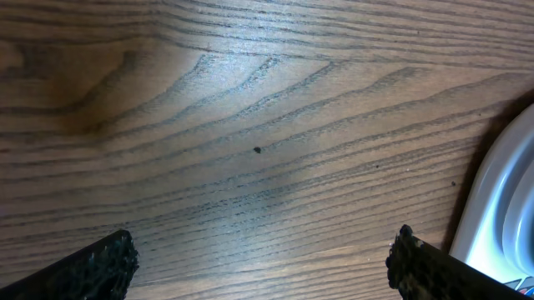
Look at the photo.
distance left right from fingers to the white scale at pixel (494, 238), in millimeters?
169 to the right
How far is it, along the gripper's heading, from the fingertips to the white scale at pixel (494, 238), in millimeters? Leave out the unit.
80
